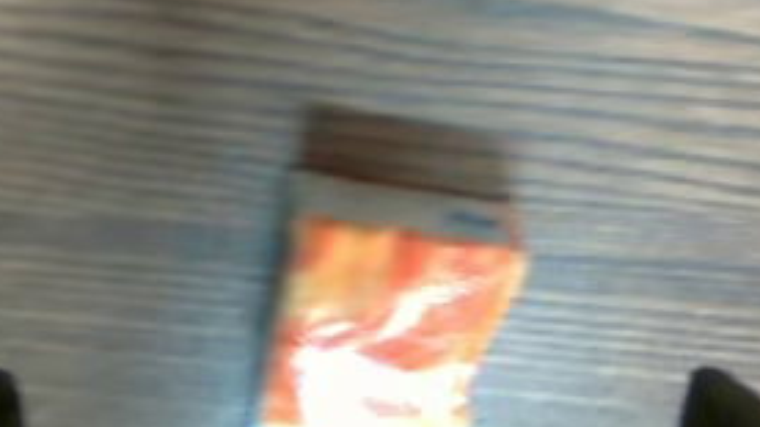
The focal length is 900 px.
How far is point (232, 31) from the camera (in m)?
0.204
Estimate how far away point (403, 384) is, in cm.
19.5
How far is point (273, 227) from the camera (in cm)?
21.9
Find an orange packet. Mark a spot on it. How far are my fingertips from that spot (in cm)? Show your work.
Where the fingertips would meet: at (328, 418), depth ≈ 9.5 cm
Orange packet: at (408, 263), depth ≈ 19.0 cm
Ahead = object depth − fingertip depth = 19.0 − 9.5 = 9.5 cm
Right of the fingertips ≈ 1.6 cm
Down from the fingertips ≈ 0.0 cm
Distance = √(ahead² + right² + down²) = √(9.5² + 1.6² + 0.0²) = 9.6 cm
